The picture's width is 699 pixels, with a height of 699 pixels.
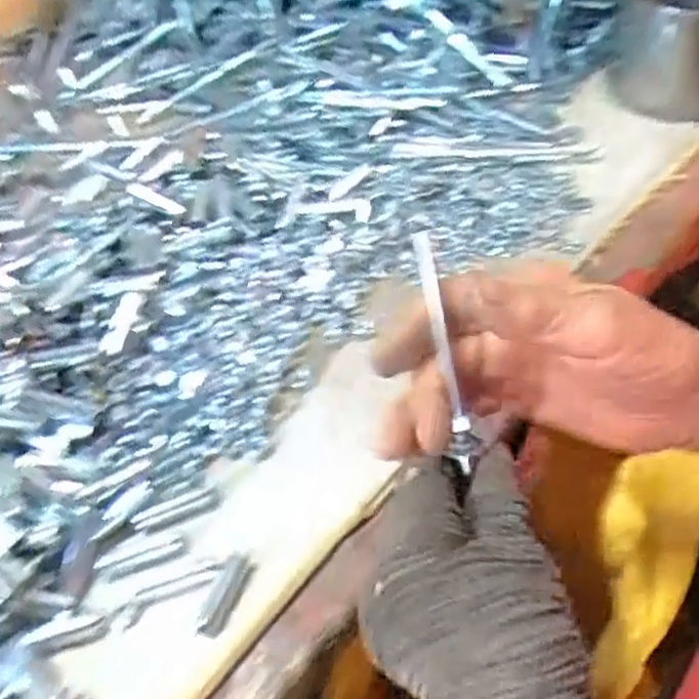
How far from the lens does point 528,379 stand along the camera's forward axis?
335 mm

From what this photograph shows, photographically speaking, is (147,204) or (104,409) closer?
(104,409)

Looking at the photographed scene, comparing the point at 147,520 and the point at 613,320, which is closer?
the point at 613,320

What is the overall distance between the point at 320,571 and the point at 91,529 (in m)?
0.121

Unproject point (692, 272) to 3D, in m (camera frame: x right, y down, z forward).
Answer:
(0.303, -0.068, 0.640)

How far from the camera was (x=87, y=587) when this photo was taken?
363mm

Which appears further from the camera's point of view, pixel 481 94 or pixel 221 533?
pixel 481 94

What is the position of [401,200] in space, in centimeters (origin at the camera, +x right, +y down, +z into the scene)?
(3.8, -10.9, 52.9)

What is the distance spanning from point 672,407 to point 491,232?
0.251m

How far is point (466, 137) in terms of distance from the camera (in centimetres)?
58.4

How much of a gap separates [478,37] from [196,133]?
0.265 metres

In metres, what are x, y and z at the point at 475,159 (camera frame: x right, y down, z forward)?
(0.099, -0.150, 0.571)

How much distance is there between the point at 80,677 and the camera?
335mm

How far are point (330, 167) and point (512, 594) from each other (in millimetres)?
360

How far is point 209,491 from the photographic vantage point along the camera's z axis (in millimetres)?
400

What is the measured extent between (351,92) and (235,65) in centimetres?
11.9

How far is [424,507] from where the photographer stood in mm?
292

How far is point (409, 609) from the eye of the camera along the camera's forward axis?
27.5 centimetres

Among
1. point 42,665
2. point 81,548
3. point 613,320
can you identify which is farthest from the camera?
point 81,548

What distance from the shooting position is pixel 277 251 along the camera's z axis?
1.617 ft

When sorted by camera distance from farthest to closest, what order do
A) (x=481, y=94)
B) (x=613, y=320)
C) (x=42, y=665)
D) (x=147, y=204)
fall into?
1. (x=481, y=94)
2. (x=147, y=204)
3. (x=42, y=665)
4. (x=613, y=320)

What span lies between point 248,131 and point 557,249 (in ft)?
0.819

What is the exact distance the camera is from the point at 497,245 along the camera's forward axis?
0.524m
